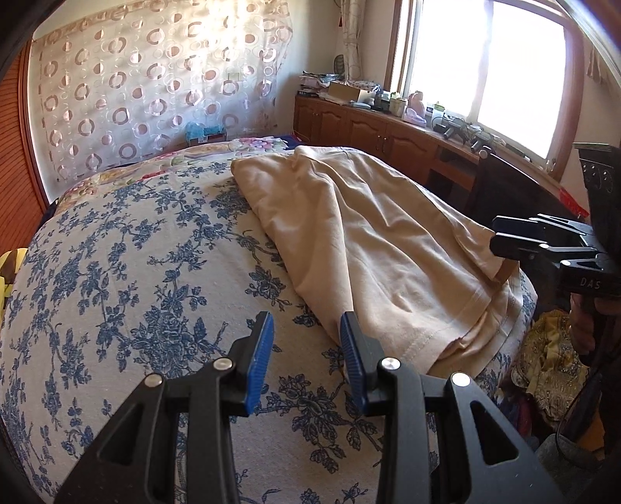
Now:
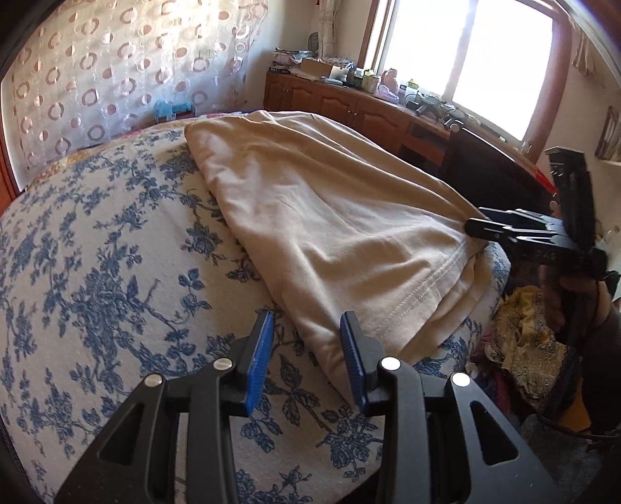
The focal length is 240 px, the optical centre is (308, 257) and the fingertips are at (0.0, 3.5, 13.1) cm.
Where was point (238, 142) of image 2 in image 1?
[287, 183]
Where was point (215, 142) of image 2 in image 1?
[265, 182]
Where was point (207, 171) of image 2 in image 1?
[261, 213]
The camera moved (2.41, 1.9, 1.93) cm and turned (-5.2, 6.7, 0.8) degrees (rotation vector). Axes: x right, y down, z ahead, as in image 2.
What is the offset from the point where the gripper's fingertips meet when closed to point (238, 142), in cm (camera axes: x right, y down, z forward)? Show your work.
Same point in image 1: (287, 183)
Lens distortion: too large to triangulate
Depth ~ 23.6 cm
Right of the camera ~ -7.8 cm
Down from the camera ~ -12.9 cm
Offset = (right, down, depth) - fingertips = (-7.8, -12.9, 23.6) - (0.0, 3.5, 13.1) = (-7.8, -16.4, 10.5) cm
Between the fingers? no
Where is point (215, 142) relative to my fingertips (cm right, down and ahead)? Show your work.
Same point in image 1: (265, 182)
Lens distortion: too large to triangulate
Depth ~ 23.9 cm
Right of the camera ~ -10.8 cm
Down from the camera ~ -13.3 cm
Offset = (right, down, depth) - fingertips = (-10.8, -13.3, 23.9) - (0.0, 3.5, 13.1) = (-10.8, -16.8, 10.8) cm
Between the fingers? no
